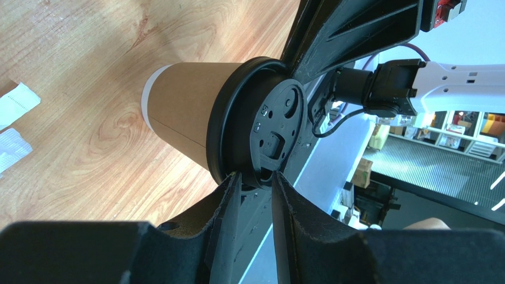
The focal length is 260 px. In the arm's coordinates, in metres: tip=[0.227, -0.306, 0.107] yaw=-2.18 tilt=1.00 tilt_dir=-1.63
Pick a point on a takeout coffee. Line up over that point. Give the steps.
Takeout coffee: pixel (184, 127)
Going straight down, the gripper lands at: (254, 177)
Error right in the image ~ -0.011 m
Error up in the image ~ 0.023 m
Image right, in the arm's axes = (cos(yaw), sin(yaw)) = (cos(-2.18), sin(-2.18)) = (-0.572, -0.820)
Image up, in the arm's axes = (-sin(yaw), cos(yaw)) = (0.820, -0.572)
Move = error right * image right + error up * image up = -0.011 * (-0.572, -0.820) + 0.023 * (0.820, -0.572) = (0.025, -0.004) m
Goal = tip + move = (0.227, -0.306) + (0.025, -0.004) = (0.252, -0.310) m
Distance to move = sqrt(0.025**2 + (-0.004)**2) = 0.025 m
Already lined up (within 0.02 m)? 0.025 >= 0.02, so no
